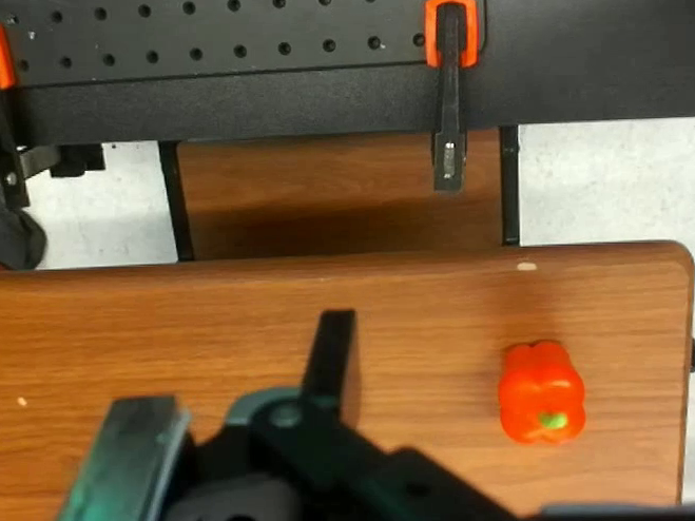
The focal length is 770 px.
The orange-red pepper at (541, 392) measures 4.8 centimetres across.
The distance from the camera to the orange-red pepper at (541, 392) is 42.3 centimetres.
